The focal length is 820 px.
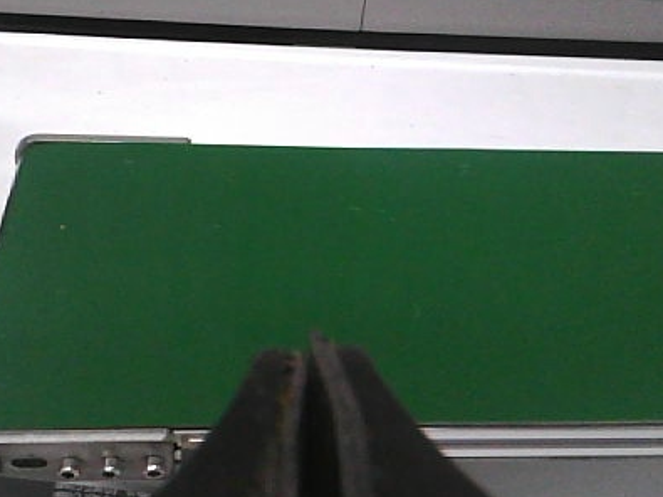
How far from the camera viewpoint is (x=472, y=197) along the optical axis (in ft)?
1.257

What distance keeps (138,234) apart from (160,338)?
2.18 inches

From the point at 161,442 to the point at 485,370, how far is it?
4.87 inches

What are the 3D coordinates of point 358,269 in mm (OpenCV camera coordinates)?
(11, 9, 348)

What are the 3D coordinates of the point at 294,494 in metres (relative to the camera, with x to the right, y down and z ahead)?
(-0.004, 0.024, 0.081)

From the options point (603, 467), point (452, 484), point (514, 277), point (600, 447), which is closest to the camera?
point (452, 484)

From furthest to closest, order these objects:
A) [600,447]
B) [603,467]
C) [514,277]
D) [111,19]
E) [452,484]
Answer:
1. [111,19]
2. [603,467]
3. [514,277]
4. [600,447]
5. [452,484]

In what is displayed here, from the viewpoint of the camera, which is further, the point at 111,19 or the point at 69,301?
the point at 111,19

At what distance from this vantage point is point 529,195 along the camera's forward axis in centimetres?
38.8

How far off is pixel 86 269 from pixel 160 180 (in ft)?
0.192

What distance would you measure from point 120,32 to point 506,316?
0.357 metres

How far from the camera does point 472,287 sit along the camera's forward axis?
0.347m

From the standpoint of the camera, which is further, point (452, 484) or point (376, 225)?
point (376, 225)

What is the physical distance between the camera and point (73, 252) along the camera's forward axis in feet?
1.116

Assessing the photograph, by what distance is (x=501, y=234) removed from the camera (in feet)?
1.210

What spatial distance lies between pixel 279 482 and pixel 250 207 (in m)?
0.291

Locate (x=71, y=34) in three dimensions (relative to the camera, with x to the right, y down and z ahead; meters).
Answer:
(-0.179, -0.147, 0.555)

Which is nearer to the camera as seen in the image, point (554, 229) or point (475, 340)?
point (475, 340)

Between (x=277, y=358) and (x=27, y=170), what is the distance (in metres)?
0.292

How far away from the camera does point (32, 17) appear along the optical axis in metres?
0.552

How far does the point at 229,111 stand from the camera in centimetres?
51.6

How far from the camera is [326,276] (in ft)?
1.128

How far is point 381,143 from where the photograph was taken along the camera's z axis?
20.05 inches
